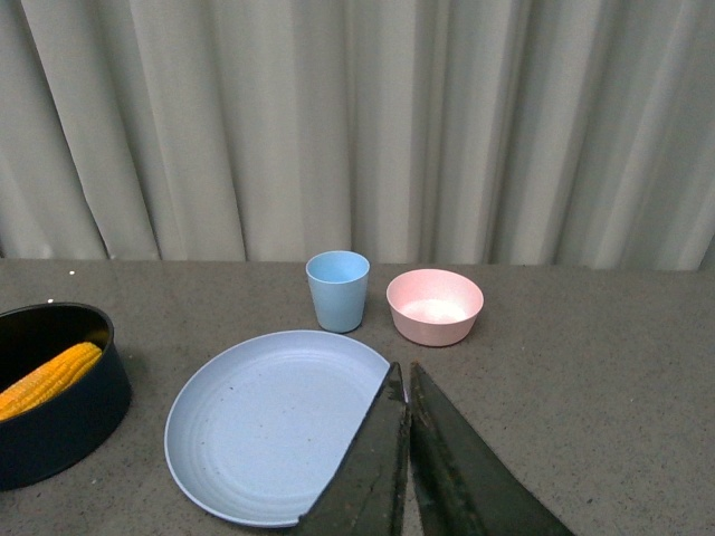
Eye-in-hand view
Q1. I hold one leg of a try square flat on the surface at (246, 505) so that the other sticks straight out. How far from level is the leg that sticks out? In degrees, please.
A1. 67

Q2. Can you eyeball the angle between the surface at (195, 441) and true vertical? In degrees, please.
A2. 64

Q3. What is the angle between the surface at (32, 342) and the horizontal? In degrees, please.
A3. 86

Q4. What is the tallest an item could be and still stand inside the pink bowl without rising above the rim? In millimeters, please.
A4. 45

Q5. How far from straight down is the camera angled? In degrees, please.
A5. 60

